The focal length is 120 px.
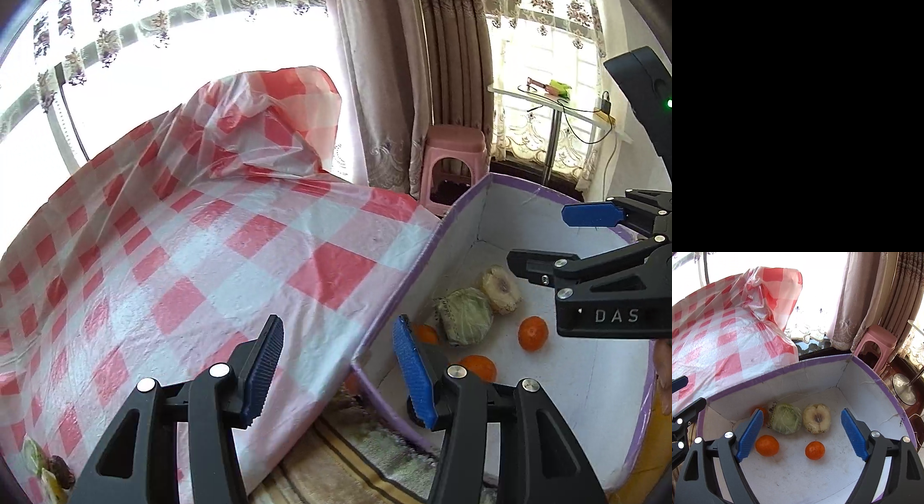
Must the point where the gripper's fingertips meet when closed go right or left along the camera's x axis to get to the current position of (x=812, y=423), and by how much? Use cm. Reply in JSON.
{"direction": "right", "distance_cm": 2.1}

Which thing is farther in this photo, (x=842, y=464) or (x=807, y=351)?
(x=807, y=351)

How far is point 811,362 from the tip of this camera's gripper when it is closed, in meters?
0.10

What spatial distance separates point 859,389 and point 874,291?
0.78 metres

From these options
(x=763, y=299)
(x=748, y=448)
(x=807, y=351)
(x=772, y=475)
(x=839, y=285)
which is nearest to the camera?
(x=748, y=448)

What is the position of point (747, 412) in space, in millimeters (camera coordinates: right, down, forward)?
(-110, 74, 235)

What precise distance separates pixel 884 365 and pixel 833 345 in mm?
550

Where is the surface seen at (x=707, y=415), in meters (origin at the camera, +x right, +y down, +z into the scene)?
(-0.152, 0.061, 0.152)

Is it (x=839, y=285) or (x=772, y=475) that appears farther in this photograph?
(x=839, y=285)

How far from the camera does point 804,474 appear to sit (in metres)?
0.18

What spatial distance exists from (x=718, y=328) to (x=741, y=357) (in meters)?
0.21

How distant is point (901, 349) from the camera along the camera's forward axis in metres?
0.99

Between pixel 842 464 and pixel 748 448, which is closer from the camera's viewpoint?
pixel 748 448

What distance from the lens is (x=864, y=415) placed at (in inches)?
9.25

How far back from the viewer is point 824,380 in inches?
10.37

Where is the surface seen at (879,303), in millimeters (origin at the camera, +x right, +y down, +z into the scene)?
(714, -669, 725)

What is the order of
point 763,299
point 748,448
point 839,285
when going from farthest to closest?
point 839,285, point 763,299, point 748,448

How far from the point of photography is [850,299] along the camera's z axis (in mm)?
677

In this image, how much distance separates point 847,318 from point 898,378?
0.95 m

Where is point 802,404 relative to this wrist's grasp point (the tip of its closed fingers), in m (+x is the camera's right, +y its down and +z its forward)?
(0.004, 0.024, 0.146)

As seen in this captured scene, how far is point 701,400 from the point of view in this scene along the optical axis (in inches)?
4.24

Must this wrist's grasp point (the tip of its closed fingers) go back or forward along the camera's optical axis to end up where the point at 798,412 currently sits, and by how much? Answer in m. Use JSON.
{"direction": "forward", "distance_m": 0.096}

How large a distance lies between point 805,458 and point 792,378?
0.532 ft

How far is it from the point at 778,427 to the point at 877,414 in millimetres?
203

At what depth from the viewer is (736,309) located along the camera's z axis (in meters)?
0.39

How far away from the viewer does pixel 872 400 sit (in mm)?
209

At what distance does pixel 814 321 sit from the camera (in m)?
0.98
